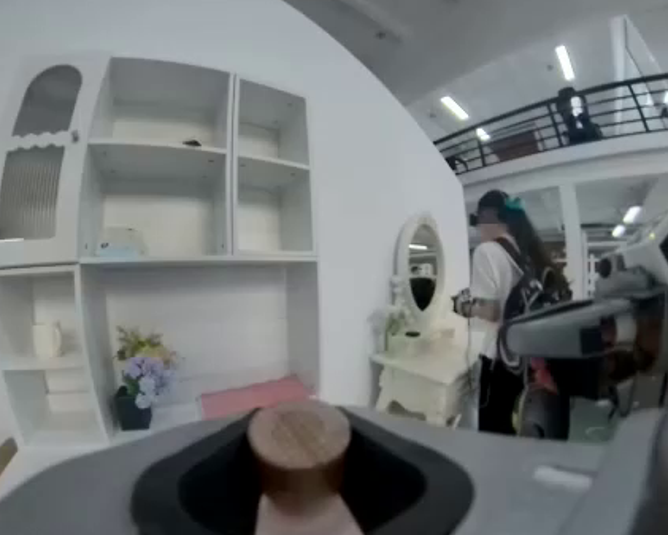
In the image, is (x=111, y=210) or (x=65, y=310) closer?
(x=65, y=310)

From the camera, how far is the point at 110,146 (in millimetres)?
432

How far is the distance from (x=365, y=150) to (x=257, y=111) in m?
0.71

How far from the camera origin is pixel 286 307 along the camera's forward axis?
3.271 feet

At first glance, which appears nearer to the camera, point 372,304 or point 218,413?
point 218,413

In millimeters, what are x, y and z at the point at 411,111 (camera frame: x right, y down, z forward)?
(1518, -2867, 4122)

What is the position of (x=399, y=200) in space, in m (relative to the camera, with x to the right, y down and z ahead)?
(0.419, -0.425, 1.535)

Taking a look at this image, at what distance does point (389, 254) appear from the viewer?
1447 mm

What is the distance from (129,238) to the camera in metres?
0.53

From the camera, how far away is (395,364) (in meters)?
1.18

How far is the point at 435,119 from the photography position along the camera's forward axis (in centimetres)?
452.7

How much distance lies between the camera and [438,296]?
1692mm

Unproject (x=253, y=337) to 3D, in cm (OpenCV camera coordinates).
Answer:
(-32.4, 28.5, 90.2)

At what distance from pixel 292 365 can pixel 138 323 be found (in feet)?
2.10

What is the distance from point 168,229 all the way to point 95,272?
29.1 centimetres

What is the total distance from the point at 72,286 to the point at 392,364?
4.553 feet

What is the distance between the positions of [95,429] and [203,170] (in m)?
0.90

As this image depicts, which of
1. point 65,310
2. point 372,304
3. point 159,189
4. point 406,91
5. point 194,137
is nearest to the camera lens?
point 65,310

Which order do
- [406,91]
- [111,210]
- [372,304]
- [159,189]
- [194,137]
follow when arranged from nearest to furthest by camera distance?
[111,210] → [159,189] → [194,137] → [372,304] → [406,91]

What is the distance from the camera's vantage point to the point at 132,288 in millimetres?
633

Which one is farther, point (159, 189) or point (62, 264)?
point (159, 189)

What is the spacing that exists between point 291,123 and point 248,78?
250 millimetres

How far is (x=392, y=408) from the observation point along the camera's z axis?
4.144 feet
